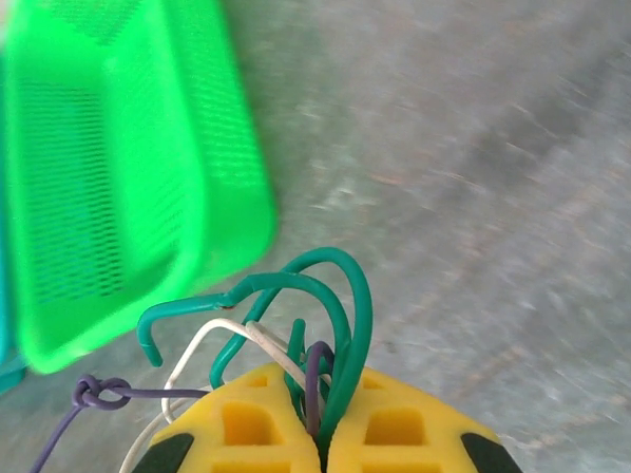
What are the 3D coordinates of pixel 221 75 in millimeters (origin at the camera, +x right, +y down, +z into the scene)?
(-69, -118, 301)

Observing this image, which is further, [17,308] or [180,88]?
[17,308]

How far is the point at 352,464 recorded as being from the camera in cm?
5.7

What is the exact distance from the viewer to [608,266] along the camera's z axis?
7.10 inches

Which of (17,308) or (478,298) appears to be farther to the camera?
(17,308)

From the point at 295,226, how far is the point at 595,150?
183 mm

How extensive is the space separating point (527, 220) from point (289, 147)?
0.559 ft

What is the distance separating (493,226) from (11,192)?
407 mm

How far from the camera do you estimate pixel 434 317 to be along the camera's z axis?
22.9 centimetres

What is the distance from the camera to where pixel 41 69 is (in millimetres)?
436

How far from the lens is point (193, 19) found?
0.30 meters

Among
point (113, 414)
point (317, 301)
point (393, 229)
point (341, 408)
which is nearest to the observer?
point (341, 408)

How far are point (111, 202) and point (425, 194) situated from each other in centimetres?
33.7

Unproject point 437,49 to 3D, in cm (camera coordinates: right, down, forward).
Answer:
(7.1, -11.0, 23.7)

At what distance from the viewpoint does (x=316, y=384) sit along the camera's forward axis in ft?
0.26

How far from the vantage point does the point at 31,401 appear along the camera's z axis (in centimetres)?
57.1

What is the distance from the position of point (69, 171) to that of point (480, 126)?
39.1 centimetres

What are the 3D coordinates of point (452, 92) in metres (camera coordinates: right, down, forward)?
(0.077, -0.082, 0.230)

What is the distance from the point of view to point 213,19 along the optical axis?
32.8 cm

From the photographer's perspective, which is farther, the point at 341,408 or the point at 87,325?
the point at 87,325

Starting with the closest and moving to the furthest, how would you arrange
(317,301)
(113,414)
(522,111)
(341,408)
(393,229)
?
(341,408)
(522,111)
(393,229)
(317,301)
(113,414)

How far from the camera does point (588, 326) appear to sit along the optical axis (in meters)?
0.18

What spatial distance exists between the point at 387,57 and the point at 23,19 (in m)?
0.39
